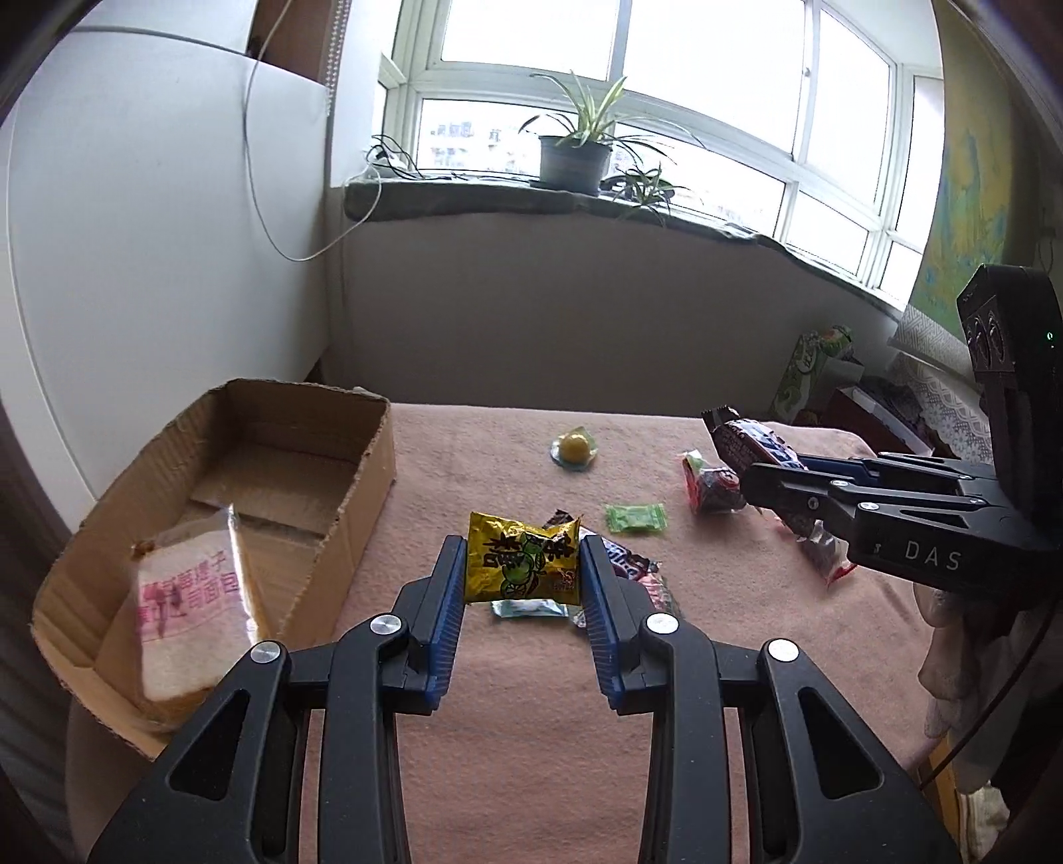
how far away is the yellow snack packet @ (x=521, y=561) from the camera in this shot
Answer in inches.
4.5 inches
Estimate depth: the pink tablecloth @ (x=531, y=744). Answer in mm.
160 millimetres
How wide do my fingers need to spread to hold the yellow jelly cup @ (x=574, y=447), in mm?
37 millimetres
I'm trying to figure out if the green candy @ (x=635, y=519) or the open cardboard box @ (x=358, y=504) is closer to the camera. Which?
the open cardboard box
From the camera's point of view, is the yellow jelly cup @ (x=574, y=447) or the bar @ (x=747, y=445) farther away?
the yellow jelly cup
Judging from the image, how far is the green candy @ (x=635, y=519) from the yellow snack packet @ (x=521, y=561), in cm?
19.6 centimetres
